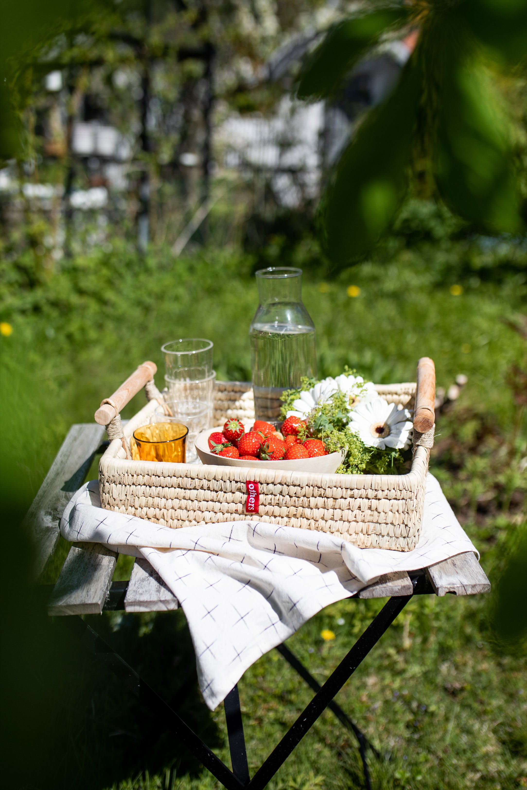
Does a 3 cm opening suffice to grasp the clear ribbed drinking glass at column 190, row 385 across its width? Yes or no? Answer: No.
Find the depth of the clear ribbed drinking glass at column 190, row 385. (in centimetres) Leave out the unit. Answer: 134
Give me the width of the amber glass tumbler, please. (in centimetres) Leave out the unit. Answer: 7
Length of the straight line joining the amber glass tumbler at column 162, row 442 and the white tea towel at column 253, row 575, in centimetres? Leave out the unit. Answer: 24
Roughly how long would you say the wooden bowl is, in centimetres? Leave out the unit. Answer: 18
